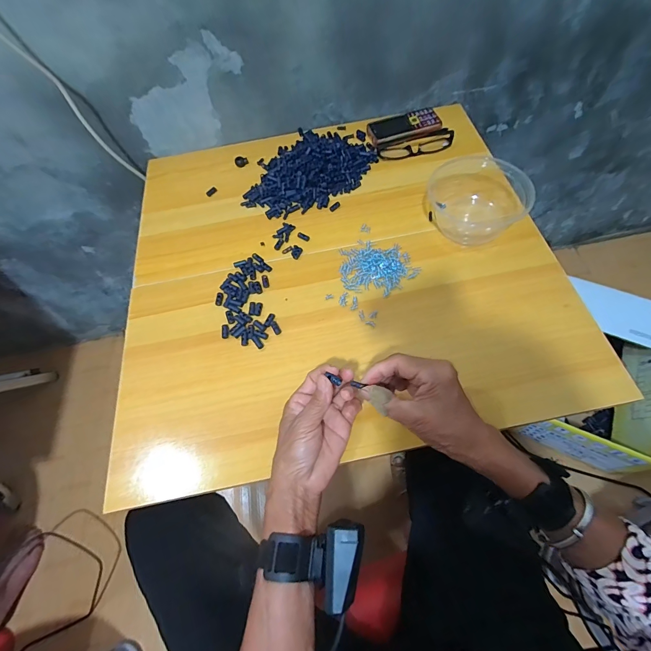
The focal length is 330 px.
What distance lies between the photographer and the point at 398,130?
23.80 inches

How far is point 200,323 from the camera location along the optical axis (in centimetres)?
45.6

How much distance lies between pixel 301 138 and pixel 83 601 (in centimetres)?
104.8

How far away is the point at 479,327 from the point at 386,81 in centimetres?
49.0

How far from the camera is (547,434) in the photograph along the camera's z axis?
0.70m

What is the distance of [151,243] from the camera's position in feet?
1.79

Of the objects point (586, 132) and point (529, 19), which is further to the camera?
point (586, 132)

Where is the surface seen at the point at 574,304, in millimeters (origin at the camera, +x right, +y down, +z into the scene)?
(319, -26, 406)

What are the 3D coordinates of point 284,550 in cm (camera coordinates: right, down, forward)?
(-3.5, 20.1, 29.0)

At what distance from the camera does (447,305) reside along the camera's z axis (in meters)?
0.42

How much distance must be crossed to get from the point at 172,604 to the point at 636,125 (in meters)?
1.21

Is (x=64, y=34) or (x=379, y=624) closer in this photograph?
(x=379, y=624)

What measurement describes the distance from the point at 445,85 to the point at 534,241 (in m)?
0.37

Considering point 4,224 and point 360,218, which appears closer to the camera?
point 360,218

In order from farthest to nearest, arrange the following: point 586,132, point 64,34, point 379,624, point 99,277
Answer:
point 99,277 > point 586,132 > point 64,34 > point 379,624

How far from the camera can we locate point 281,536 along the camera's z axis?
29.8cm

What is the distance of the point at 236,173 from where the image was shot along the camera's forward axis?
24.06 inches

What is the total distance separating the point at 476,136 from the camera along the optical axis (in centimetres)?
57.9

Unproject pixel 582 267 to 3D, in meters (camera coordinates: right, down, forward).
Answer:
(0.819, -0.183, 1.017)

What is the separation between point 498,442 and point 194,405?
0.33m

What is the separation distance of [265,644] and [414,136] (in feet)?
2.32

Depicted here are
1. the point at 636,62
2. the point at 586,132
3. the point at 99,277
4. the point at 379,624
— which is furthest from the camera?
the point at 99,277

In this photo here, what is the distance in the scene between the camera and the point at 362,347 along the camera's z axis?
415mm
